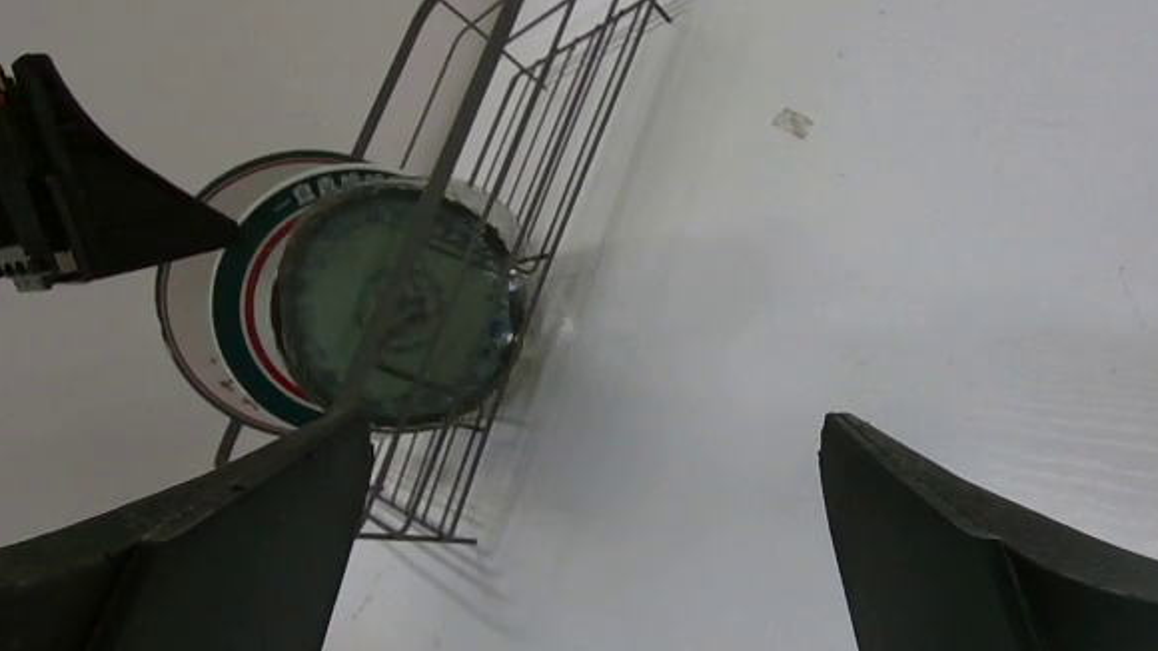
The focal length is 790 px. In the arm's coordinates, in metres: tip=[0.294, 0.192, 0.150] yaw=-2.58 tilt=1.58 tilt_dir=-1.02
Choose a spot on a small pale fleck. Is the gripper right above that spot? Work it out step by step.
Small pale fleck: pixel (789, 122)
Spot straight below the gripper: (983, 605)
Error right in the image ≈ -0.019 m
Error up in the image ≈ 0.236 m
Image right, in the arm's axes = (cos(yaw), sin(yaw)) = (cos(-2.58), sin(-2.58)) = (-0.846, -0.533)
Image up, in the arm's axes = (-sin(yaw), cos(yaw)) = (0.533, -0.846)
Move = error right × image right + error up × image up = -0.019 × (-0.846, -0.533) + 0.236 × (0.533, -0.846) = (0.142, -0.190) m
Target = tip + move = (0.294, 0.192) + (0.142, -0.190) = (0.436, 0.002) m
Length of the move = √(0.142² + (-0.190)²) = 0.237 m
Lined up (within 0.02 m)? 0.237 ≥ 0.02, so no
